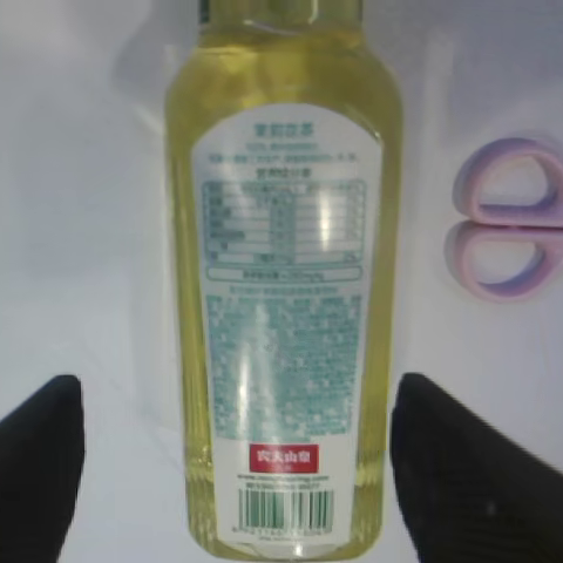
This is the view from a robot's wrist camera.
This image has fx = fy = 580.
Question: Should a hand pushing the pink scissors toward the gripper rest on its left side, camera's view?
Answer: No.

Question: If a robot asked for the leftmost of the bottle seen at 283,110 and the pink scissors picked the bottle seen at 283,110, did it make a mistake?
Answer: No.

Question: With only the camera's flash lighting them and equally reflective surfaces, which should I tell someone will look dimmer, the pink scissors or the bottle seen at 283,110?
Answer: The pink scissors.

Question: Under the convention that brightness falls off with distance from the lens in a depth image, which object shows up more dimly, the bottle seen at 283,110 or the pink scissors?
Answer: The pink scissors.

